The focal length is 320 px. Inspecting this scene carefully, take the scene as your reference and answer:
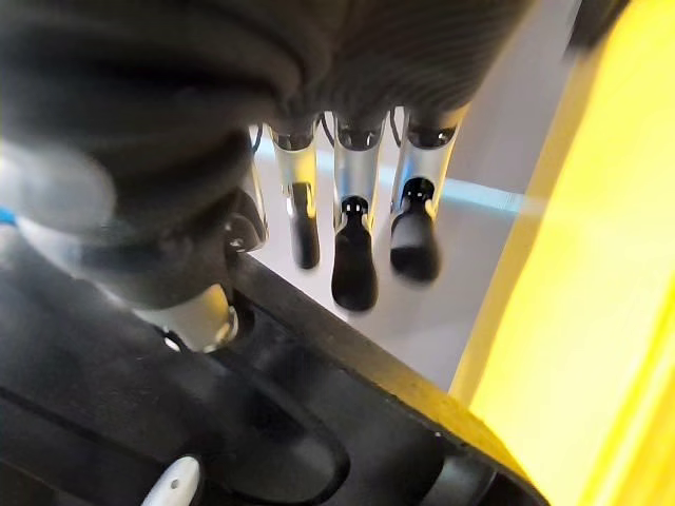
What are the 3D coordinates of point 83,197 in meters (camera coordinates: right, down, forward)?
(-0.035, -0.010, 0.046)

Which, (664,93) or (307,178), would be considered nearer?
(307,178)

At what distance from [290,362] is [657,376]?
0.756ft

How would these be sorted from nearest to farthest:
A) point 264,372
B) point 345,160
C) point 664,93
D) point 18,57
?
point 18,57, point 345,160, point 264,372, point 664,93

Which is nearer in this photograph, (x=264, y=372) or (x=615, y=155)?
(x=264, y=372)

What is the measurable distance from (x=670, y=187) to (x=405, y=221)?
23.4 centimetres

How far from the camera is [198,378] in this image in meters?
0.165

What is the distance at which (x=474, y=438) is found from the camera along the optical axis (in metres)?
0.140

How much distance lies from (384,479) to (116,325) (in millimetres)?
175

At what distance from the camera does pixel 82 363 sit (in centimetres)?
16.6

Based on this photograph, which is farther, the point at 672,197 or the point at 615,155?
the point at 615,155

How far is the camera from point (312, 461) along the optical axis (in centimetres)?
19.5

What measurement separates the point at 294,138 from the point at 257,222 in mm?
34

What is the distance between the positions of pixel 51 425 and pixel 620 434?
35.8 cm

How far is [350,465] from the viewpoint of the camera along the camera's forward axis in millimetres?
194

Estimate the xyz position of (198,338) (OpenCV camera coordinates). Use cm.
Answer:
(-4.2, 2.3, 10.1)

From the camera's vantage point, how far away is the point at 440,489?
0.181 m

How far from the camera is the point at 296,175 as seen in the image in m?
0.137

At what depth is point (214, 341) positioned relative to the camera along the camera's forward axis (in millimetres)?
107

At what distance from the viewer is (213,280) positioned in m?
0.084

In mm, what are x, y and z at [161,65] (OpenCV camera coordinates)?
(-21, -25, 40)

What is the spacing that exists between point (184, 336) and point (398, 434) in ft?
0.453

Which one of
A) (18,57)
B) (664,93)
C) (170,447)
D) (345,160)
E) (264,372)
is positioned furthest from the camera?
(664,93)
